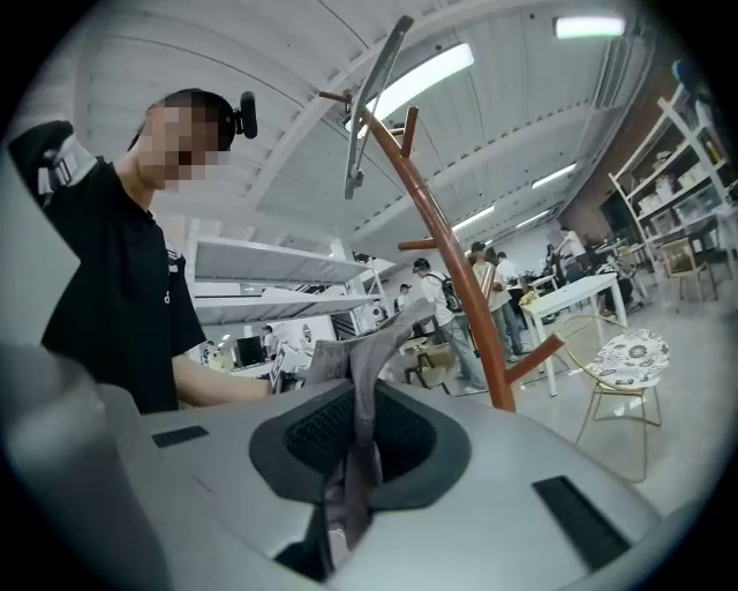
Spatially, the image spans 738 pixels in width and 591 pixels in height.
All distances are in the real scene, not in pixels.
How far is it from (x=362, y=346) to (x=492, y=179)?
417.8 centimetres

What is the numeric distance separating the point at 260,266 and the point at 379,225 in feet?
7.51

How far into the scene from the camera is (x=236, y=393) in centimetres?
26.3

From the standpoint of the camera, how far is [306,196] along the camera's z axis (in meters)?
2.15

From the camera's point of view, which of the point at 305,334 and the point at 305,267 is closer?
the point at 305,267

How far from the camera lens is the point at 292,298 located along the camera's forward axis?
52.68 inches

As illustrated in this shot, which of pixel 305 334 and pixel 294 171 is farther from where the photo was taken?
pixel 305 334

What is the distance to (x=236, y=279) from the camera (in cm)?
145.4

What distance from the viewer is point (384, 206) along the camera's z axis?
113.76 inches

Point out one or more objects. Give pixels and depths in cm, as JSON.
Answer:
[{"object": "cap", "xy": [366, 367], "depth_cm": 10.0}]

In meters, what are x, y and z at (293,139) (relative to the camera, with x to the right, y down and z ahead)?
(-0.664, -1.365, 1.179)

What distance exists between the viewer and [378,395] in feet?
0.30

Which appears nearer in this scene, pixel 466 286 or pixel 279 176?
pixel 466 286

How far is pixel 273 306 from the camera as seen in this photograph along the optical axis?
1.25 meters

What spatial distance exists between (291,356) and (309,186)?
236.8cm

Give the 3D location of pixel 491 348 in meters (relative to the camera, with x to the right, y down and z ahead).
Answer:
(0.169, 0.076, 0.203)

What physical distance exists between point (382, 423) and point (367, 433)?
0.01m

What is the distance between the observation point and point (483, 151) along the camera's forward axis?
191.2 centimetres
